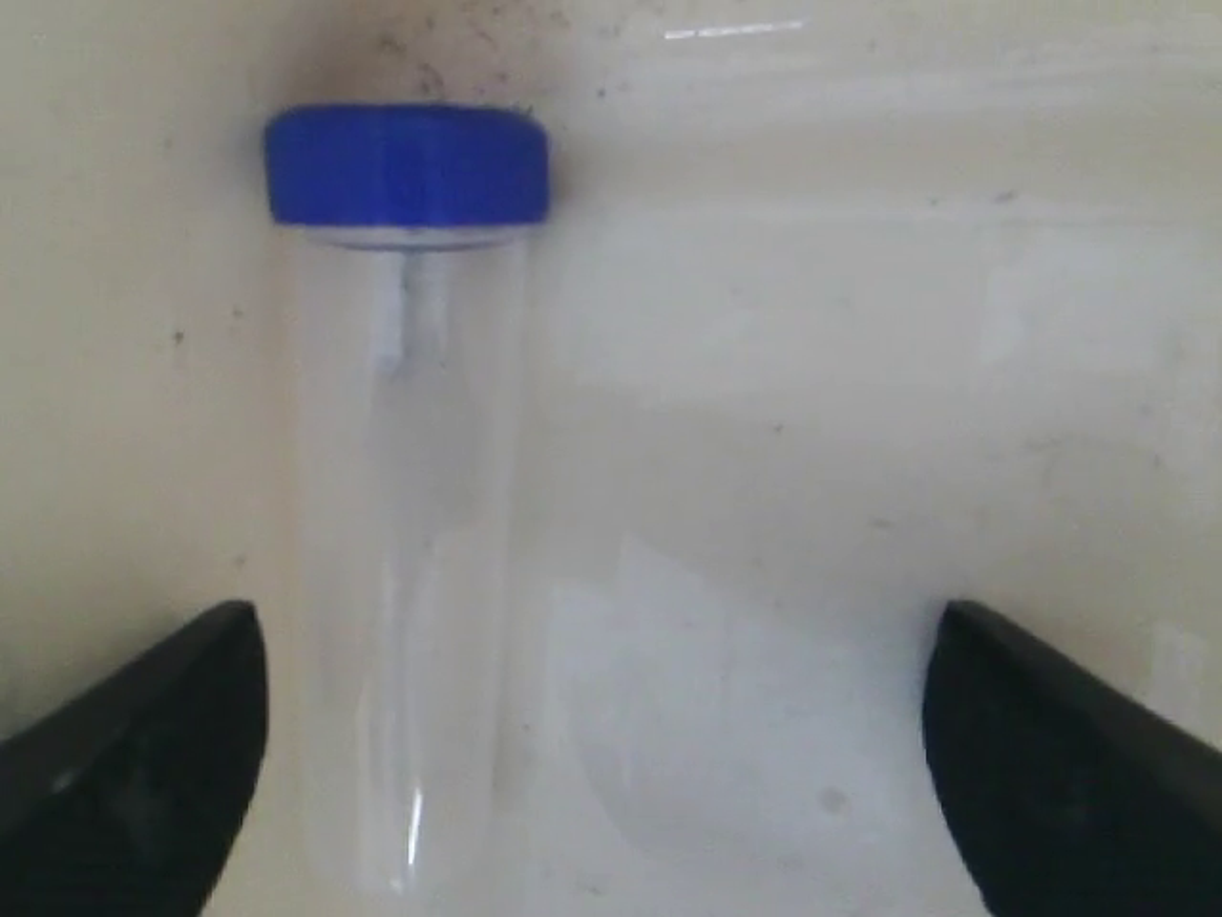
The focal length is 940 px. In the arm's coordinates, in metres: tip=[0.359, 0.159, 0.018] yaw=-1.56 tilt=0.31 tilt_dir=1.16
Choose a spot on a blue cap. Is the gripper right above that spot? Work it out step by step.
Blue cap: at (422, 167)
Spot straight below the gripper: (622, 638)
Error right in the image ≈ -0.016 m
Error up in the image ≈ 0.061 m
Image right, in the arm's axes = (cos(yaw), sin(yaw)) = (cos(-1.56), sin(-1.56)) = (0.011, -1.000)
Image up, in the arm's axes = (-sin(yaw), cos(yaw)) = (1.000, 0.011)
Move = error right × image right + error up × image up = -0.016 × (0.011, -1.000) + 0.061 × (1.000, 0.011) = (0.061, 0.017) m
New position = tip + move = (0.359, 0.159) + (0.061, 0.017) = (0.420, 0.176) m
Distance to move = √(0.061² + 0.017²) = 0.063 m
Lined up (within 0.02 m)? 0.063 ≥ 0.02, so no
